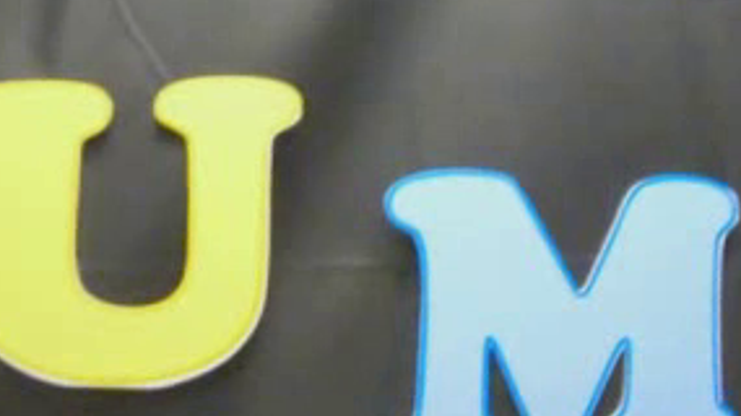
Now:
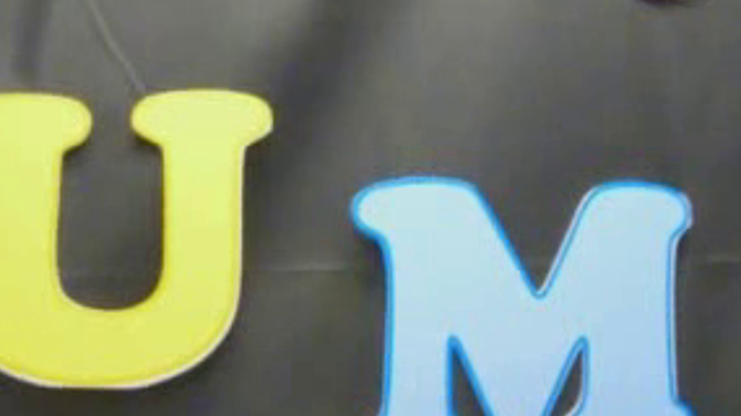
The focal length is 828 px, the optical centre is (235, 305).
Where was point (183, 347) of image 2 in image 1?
[207, 345]
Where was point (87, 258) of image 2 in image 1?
[107, 252]
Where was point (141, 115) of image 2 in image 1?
[165, 103]
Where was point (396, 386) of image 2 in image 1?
[430, 387]
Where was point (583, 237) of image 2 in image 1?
[626, 234]
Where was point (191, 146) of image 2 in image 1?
[216, 136]
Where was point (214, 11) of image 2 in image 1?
out of view
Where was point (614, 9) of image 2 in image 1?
out of view
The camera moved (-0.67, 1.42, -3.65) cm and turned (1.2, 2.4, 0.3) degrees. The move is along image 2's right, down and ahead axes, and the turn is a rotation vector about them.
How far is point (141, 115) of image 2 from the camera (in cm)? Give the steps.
Match in image 1: (165, 103)
Lens distortion: too large to triangulate
Depth by eye ≈ 84.6 cm
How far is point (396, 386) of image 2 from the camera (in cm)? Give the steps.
Match in image 1: (430, 387)
Lens distortion: too large to triangulate
Depth by eye ≈ 82.7 cm
